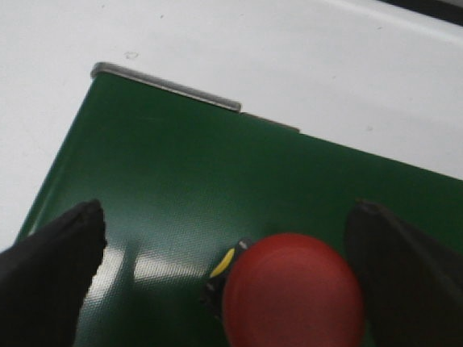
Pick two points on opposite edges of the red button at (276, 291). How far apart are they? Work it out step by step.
Real span: about 3.4 cm
Endpoints: (224, 291), (360, 291)
Span in pixels = 360 - 224 = 136 px
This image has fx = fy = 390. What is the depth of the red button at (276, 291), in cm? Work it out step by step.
Depth = focal length * real span / span in pixels = 390 * 3.4 / 136 = 9.8 cm
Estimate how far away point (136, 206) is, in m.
0.180
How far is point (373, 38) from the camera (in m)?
0.314
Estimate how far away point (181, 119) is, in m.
0.197
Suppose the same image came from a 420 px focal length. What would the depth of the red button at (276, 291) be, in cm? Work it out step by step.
Depth = focal length * real span / span in pixels = 420 * 3.4 / 136 = 10.5 cm
